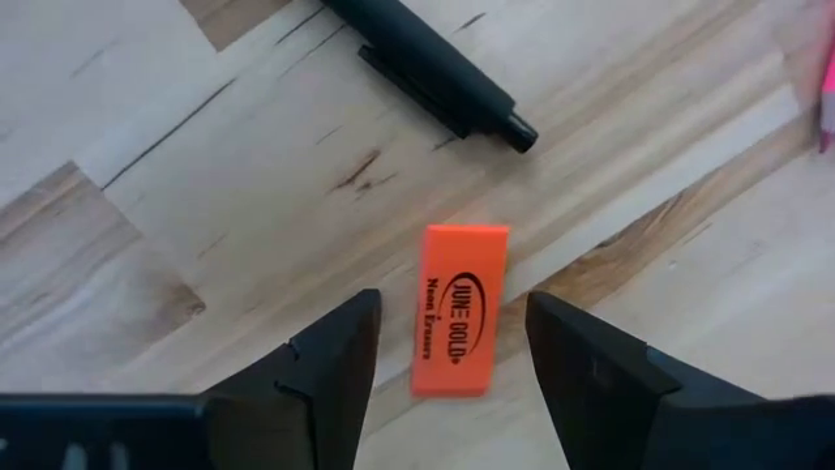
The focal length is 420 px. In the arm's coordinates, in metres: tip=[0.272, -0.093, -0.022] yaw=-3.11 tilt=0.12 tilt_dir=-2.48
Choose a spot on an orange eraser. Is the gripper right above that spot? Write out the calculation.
Orange eraser: at (465, 248)
Where the gripper would land: (459, 312)
Offset right in the picture ≈ 0.000 m
Offset up in the picture ≈ 0.020 m
Picture right, in the arm's axes = (cos(yaw), sin(yaw)) = (cos(-3.11), sin(-3.11)) = (-1.000, -0.032)
Picture up, in the arm's axes = (-sin(yaw), cos(yaw)) = (0.032, -1.000)
Move = offset right · picture right + offset up · picture up = 0.000 · (-1.000, -0.032) + 0.020 · (0.032, -1.000) = (0.001, -0.020) m
New position = tip + move = (0.272, -0.093) + (0.001, -0.020) = (0.273, -0.113) m
Distance to move = √(0.001² + (-0.020)²) = 0.02002 m
Lined up (within 0.02 m)? 0.02002 ≥ 0.02, so no
